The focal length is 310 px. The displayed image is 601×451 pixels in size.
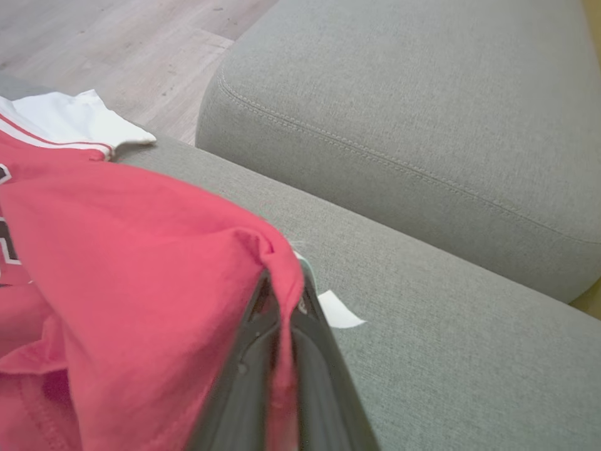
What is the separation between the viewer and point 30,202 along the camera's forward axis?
0.134m

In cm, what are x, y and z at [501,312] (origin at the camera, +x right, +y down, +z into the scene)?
(15.7, 6.8, 24.4)

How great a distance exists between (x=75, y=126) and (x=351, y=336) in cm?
30.1

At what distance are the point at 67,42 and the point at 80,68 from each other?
142mm

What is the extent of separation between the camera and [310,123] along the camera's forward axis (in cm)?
37.0

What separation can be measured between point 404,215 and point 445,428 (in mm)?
241

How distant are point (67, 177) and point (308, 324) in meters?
0.139

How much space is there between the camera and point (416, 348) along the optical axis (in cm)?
20.6

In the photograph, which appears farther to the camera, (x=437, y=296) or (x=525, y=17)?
(x=525, y=17)

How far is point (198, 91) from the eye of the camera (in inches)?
34.50

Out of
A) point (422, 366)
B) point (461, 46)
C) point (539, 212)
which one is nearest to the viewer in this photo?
point (422, 366)

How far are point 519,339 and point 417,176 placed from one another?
0.194 m

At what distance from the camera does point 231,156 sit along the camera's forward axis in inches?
16.16

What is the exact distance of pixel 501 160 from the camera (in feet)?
1.194

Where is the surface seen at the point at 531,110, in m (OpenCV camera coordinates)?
(0.289, -0.144, 0.409)

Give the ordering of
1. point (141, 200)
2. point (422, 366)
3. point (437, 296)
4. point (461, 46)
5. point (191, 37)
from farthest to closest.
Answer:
point (191, 37), point (461, 46), point (437, 296), point (422, 366), point (141, 200)

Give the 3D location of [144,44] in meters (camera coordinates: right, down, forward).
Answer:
(-0.483, -0.561, 0.954)

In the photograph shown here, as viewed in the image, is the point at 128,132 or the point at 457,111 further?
the point at 457,111

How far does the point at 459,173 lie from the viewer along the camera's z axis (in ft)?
1.173

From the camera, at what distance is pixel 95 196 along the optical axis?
0.134 m

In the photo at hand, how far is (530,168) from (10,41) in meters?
1.354

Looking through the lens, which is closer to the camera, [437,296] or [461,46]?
[437,296]

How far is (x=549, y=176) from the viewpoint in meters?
0.365
